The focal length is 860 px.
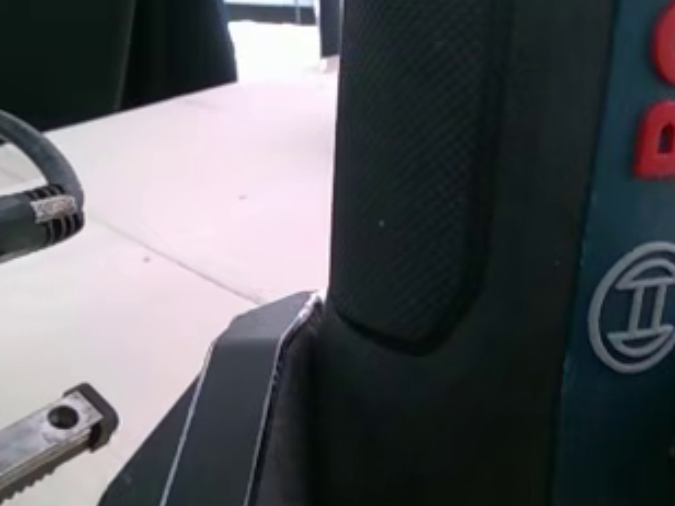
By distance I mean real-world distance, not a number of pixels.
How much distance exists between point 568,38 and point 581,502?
39 millimetres

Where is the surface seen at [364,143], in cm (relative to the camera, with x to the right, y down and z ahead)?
(0.2, -0.9, 7.2)

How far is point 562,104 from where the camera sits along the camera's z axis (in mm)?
62

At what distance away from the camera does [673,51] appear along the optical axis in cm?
6.2

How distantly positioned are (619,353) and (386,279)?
2.0 cm

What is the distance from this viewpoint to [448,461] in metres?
0.072

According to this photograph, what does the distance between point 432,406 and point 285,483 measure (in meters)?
0.014

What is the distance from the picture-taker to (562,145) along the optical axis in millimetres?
62

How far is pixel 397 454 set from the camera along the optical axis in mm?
74

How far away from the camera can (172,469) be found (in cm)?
6.6

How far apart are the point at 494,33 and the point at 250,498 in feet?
0.125

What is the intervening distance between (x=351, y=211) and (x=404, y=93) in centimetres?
1.2

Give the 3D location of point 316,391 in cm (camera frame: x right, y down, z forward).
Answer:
(-0.2, 1.3, 8.3)

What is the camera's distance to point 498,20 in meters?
0.062

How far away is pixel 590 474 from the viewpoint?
0.232ft

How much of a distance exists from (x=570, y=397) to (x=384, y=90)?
29mm

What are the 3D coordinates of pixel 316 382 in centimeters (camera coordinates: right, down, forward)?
(-0.2, 1.3, 8.3)

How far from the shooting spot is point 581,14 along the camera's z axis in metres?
0.061
